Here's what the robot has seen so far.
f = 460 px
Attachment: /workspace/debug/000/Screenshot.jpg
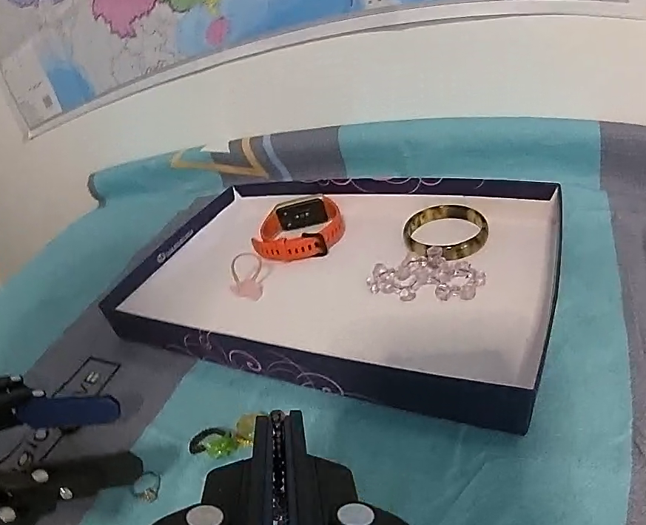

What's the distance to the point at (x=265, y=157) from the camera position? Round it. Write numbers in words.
Forty-nine centimetres.
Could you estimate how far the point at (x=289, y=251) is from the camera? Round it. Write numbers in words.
Thirty-four centimetres.
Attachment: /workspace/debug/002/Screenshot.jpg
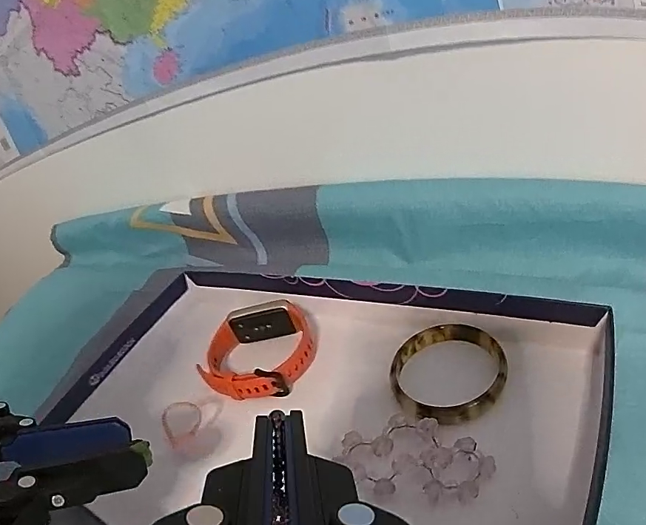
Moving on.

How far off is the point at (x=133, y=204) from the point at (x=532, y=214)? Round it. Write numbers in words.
Forty-two centimetres.
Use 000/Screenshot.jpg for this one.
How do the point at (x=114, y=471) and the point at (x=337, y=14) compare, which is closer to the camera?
The point at (x=114, y=471).
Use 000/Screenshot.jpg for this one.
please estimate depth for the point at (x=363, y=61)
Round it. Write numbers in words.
Forty-one centimetres.
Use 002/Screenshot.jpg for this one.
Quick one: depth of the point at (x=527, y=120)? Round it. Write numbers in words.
Twenty-seven centimetres.
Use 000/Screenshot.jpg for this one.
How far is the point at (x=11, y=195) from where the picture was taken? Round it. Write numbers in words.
Eighty-six centimetres.
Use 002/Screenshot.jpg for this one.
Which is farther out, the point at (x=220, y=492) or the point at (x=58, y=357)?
The point at (x=58, y=357).
